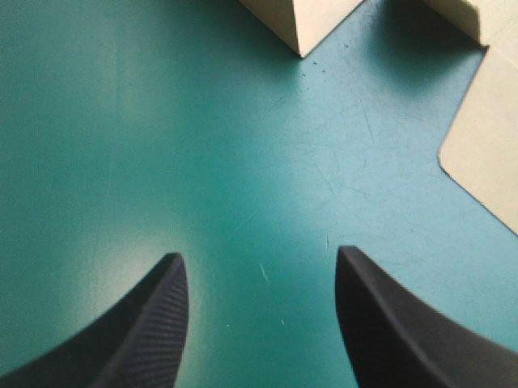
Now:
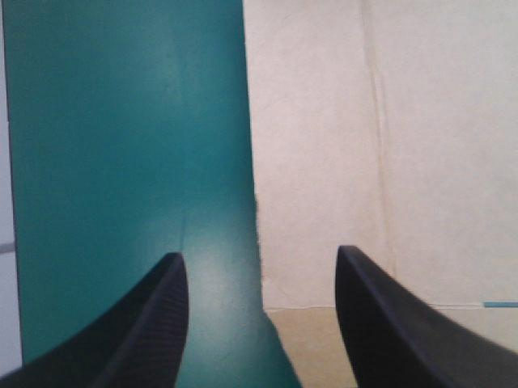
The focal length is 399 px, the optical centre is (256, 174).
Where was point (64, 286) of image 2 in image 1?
out of view
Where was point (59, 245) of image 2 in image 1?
out of view
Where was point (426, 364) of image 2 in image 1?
on the gripper
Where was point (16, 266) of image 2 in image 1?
out of view
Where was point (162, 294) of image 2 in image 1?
on the gripper
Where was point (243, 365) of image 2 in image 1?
hidden
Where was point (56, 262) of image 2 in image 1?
out of view
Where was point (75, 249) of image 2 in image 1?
out of view
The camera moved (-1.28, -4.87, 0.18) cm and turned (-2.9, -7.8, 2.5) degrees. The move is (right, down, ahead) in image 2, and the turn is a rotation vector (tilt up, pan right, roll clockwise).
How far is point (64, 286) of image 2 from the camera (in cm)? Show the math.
Match in image 1: out of view, so can't triangulate
Depth: about 38.2 cm
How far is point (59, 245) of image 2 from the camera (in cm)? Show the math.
Match in image 1: out of view, so can't triangulate
Depth: about 39.0 cm
